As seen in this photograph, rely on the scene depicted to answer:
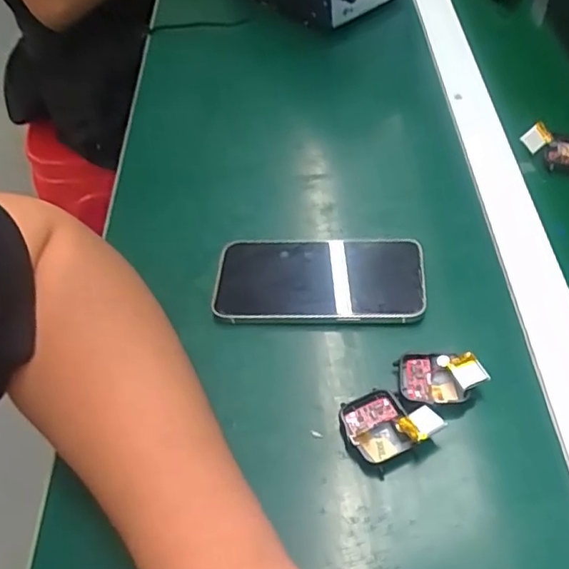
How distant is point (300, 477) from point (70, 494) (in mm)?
122

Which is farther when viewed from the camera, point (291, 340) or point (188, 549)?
point (291, 340)

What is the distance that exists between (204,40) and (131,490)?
0.552 meters

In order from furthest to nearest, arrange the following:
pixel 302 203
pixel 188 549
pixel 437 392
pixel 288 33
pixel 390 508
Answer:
1. pixel 288 33
2. pixel 302 203
3. pixel 437 392
4. pixel 390 508
5. pixel 188 549

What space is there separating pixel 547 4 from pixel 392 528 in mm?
1374

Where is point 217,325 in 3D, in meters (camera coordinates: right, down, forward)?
(-0.045, 0.030, 0.396)

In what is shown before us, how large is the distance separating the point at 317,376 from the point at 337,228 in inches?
5.30

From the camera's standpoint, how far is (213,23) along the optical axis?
64.5cm

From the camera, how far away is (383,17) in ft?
2.114

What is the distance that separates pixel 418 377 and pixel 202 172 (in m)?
0.283

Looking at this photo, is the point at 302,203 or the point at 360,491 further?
the point at 302,203

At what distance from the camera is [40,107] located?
113.8 cm

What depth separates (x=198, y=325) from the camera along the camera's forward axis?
0.398 meters

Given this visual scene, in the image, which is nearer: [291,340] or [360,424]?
[360,424]

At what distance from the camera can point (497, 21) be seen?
68.1 cm

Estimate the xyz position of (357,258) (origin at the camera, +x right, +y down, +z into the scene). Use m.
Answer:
(0.054, -0.018, 0.411)

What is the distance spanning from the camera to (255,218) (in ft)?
1.529

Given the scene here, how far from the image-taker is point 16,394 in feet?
1.026

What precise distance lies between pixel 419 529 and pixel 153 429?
0.149 metres

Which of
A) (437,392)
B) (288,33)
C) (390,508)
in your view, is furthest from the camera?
(288,33)

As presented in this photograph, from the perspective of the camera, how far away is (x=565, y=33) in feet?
4.386

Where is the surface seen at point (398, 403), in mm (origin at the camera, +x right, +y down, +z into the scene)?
(68, 72, 329)

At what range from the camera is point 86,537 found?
29.4 centimetres
